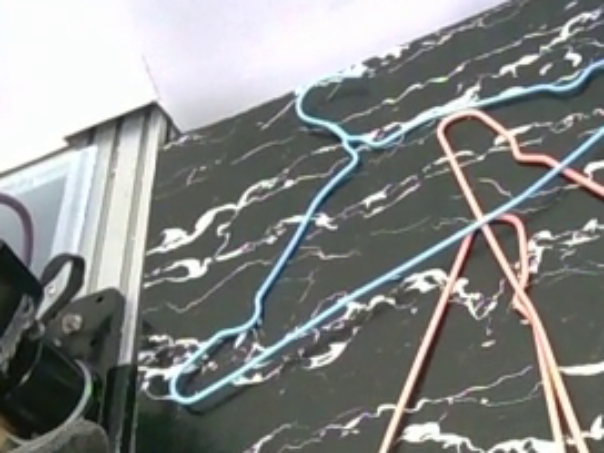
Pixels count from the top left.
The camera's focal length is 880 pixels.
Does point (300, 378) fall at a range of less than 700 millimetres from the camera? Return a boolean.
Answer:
True
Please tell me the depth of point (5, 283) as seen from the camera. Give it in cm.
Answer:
52.0 centimetres.
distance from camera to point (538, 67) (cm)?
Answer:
61.8 centimetres.
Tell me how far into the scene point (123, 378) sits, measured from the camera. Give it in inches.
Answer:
23.4 inches.
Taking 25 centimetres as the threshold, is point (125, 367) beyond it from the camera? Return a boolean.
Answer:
True
